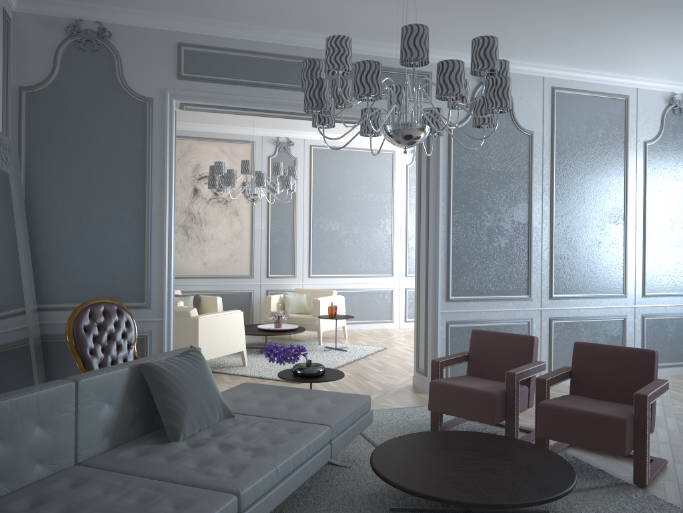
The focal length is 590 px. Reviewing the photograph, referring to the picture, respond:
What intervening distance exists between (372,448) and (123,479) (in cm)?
172

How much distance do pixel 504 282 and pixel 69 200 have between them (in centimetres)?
340

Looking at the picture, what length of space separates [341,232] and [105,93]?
4743 mm

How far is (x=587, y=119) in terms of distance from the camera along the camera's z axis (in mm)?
5250

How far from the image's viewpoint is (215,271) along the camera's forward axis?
7790 millimetres

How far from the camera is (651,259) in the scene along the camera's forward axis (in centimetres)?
549

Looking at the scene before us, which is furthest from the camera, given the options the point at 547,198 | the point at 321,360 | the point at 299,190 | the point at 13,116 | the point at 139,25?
the point at 299,190

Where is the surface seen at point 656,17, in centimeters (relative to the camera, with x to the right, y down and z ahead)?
(212, -154, 398)

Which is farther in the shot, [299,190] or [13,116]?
[299,190]

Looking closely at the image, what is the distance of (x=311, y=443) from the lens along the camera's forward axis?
8.10 feet

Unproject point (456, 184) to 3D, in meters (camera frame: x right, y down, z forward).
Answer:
(0.94, -0.51, 4.82)

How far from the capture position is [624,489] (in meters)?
2.88

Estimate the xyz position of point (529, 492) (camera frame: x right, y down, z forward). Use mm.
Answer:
(725, 950, 2282)

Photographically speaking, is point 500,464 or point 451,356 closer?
point 500,464

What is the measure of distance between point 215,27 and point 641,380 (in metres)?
3.54

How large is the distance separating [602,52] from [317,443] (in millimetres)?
3895

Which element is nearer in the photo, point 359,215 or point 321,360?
point 321,360

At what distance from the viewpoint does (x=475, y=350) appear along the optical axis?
397cm

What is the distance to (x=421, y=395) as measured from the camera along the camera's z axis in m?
4.71

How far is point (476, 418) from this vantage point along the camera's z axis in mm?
3411

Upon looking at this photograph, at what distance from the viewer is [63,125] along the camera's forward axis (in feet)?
12.7

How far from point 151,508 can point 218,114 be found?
586cm

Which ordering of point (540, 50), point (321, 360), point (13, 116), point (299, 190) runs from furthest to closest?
point (299, 190) → point (321, 360) → point (540, 50) → point (13, 116)
